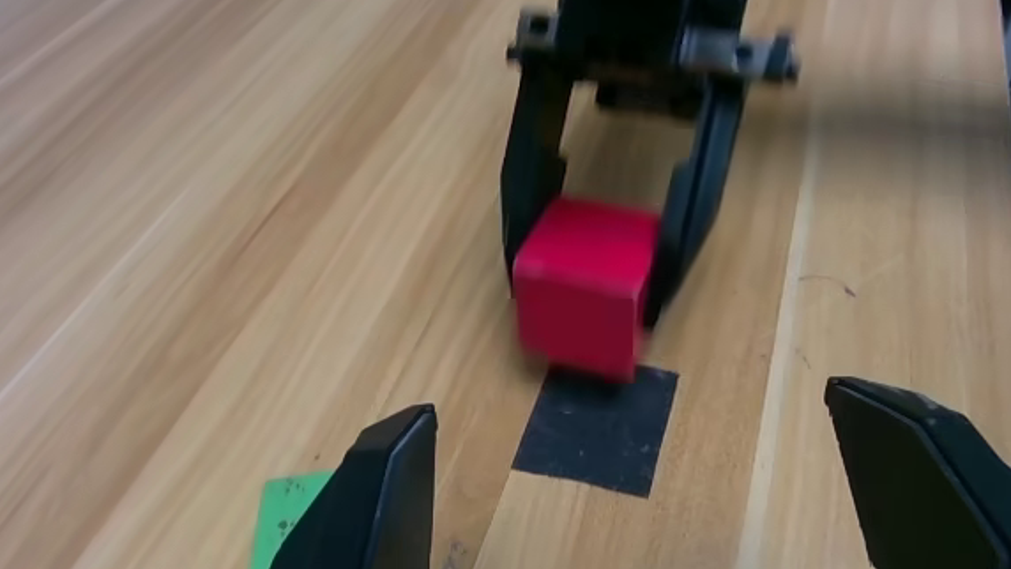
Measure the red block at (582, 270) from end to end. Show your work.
True span ≈ 5.6 cm
Endpoints: (567, 364), (594, 203)
Apparent span = √((594 − 567)² + (364 − 203)²) = 163 px
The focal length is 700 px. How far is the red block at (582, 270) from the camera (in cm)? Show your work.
Depth = focal length × true span ÷ apparent span = 700 × 5.6 ÷ 163 = 24.0 cm
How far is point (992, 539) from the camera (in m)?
0.077
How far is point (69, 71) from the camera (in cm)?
43.9
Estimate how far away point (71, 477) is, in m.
0.260
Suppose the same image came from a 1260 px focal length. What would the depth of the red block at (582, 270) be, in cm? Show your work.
Depth = focal length × true span ÷ apparent span = 1260 × 5.6 ÷ 163 = 43.3 cm
